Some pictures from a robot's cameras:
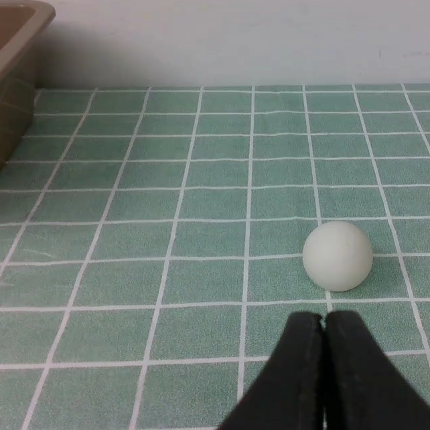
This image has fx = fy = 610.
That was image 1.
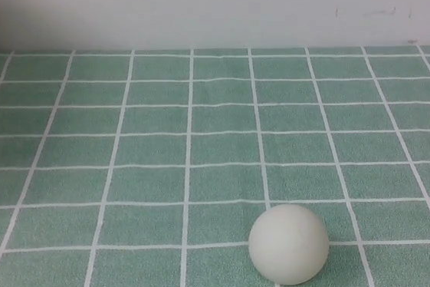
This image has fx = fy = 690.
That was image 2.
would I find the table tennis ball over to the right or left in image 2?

Right

